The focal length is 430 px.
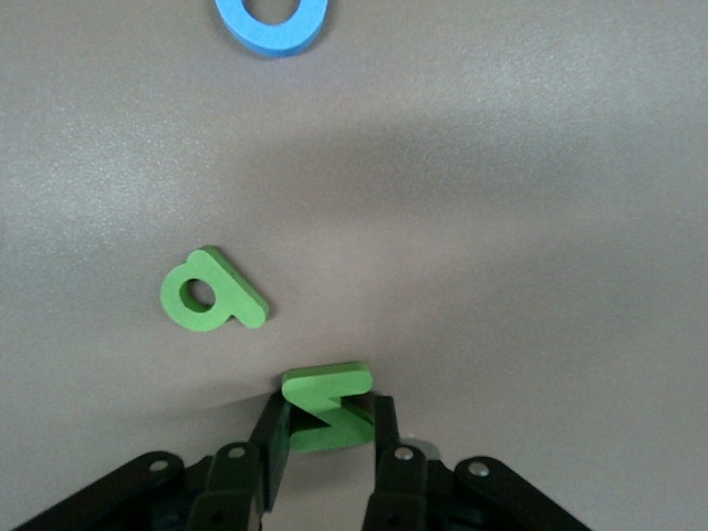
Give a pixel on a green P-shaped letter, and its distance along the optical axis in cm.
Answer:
[208, 295], 14.5 cm

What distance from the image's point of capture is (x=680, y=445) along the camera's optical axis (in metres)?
0.18

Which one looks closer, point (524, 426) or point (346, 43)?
point (346, 43)

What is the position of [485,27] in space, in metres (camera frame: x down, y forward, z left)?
(-0.079, 0.138, -0.041)

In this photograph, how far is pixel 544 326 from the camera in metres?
0.16

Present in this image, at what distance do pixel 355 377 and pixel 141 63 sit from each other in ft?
0.40

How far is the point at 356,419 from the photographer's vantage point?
0.15 m

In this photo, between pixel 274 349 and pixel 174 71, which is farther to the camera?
pixel 274 349

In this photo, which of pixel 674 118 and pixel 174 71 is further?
pixel 674 118

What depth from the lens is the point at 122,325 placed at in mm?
145

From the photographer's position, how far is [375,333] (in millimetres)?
156

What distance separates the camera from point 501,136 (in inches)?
5.75

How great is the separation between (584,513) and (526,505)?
0.12m

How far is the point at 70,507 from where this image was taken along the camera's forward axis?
9.3cm

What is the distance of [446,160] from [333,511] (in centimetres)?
14.1

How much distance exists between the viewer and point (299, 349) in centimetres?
15.4

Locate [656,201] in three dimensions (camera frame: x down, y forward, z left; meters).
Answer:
(-0.025, 0.158, -0.111)

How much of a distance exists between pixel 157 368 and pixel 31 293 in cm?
4.7
